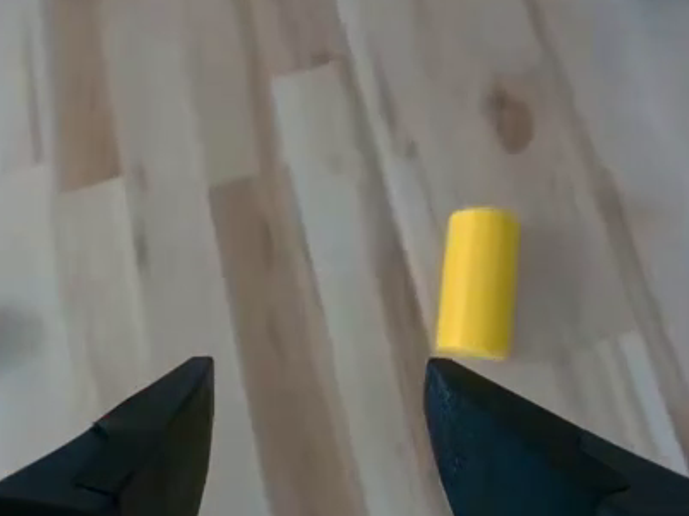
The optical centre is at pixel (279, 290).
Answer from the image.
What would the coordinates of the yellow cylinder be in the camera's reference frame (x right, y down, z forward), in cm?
(8.4, -2.1, 22.8)
